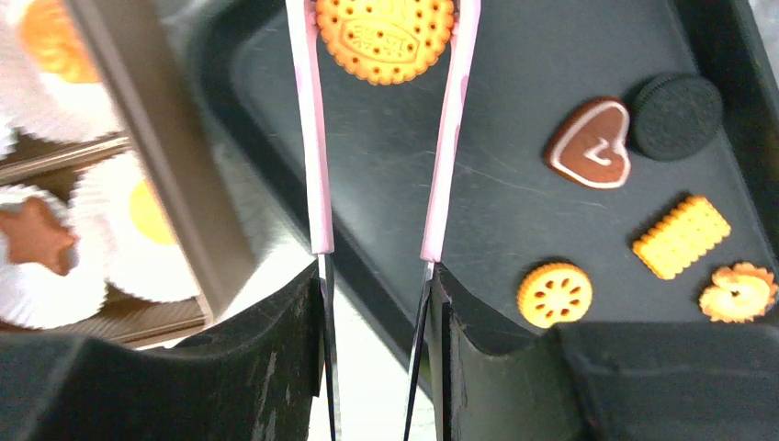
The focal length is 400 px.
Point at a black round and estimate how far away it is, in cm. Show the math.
Position in the image: (677, 117)
Opposite edges: (632, 117), (722, 117)
Apparent size = 722 - 632 = 90 px
True size ≈ 4.7 cm
Depth = focal length * true size / apparent size = 400 * 4.7 / 90 = 20.9 cm
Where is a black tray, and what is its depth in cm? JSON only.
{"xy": [514, 184], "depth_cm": 23.1}
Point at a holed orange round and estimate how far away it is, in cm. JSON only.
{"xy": [554, 295], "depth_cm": 24.5}
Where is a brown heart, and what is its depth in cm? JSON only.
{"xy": [590, 147], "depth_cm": 21.4}
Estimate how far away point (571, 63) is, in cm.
20.9
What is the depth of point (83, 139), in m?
0.20
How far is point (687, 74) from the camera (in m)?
0.20
